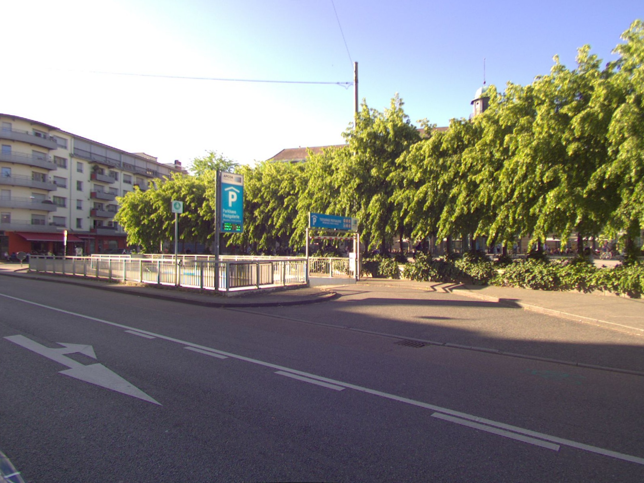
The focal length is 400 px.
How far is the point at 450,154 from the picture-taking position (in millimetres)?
16370

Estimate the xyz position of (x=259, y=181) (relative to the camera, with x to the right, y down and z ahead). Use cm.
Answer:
(-463, -428, 2907)

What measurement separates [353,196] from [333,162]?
12.2 feet

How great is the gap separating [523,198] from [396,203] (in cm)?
554

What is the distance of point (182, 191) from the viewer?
31.8 meters

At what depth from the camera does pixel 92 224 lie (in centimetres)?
6189

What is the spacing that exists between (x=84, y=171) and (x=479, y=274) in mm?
63070

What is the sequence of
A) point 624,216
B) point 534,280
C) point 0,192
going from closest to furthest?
point 624,216 < point 534,280 < point 0,192

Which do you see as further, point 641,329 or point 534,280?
point 534,280

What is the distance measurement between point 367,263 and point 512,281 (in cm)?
741

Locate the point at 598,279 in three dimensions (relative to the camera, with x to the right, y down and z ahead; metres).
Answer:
(8.31, 1.13, 12.65)

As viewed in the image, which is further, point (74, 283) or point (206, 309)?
point (74, 283)

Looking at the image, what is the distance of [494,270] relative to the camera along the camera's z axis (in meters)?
15.5

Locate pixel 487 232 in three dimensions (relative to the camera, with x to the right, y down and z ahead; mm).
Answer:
(6009, -312, 15008)

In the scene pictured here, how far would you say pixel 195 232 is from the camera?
106 feet

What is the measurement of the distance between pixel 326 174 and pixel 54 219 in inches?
1997

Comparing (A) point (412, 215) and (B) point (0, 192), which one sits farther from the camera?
(B) point (0, 192)

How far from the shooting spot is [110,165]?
217 ft

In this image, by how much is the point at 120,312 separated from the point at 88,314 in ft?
2.34

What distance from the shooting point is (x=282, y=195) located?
26377 millimetres

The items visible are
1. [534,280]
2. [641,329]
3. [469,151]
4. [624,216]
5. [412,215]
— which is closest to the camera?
[641,329]

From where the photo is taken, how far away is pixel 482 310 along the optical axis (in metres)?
10.4

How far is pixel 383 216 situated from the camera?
1896 cm
